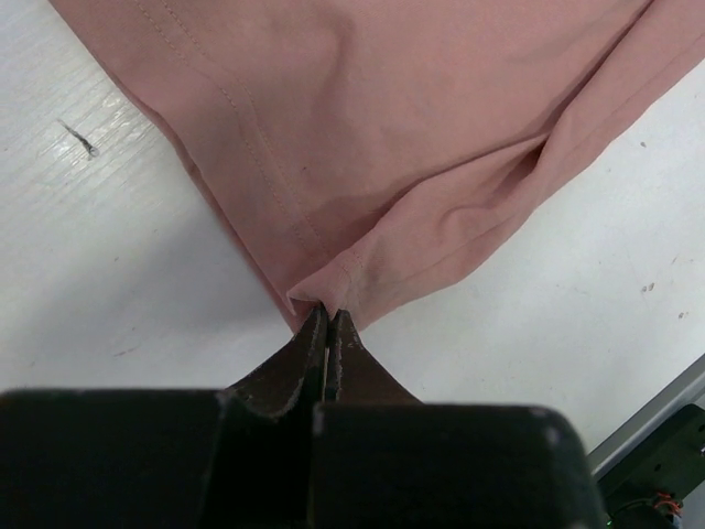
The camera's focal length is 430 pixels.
Operator: For this photo, is the point at x=568, y=20 or the point at x=427, y=356 closer to the camera? Answer in JSON.
Robot: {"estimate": "point at x=568, y=20"}
Operator: Find the depth of the point at x=100, y=81. (Unit: meters) Answer in JSON.
Robot: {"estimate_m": 0.135}
Operator: Nearer to camera: the point at x=63, y=322, or the point at x=416, y=345? Answer in JSON.
Robot: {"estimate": "point at x=63, y=322"}
Operator: The point at x=541, y=238 is how far from the camera in meters? Answer in JSON.
Robot: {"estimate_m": 0.210}
Operator: What's the camera's distance to the point at x=483, y=150 in meters? Answer in JSON.
Robot: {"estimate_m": 0.180}
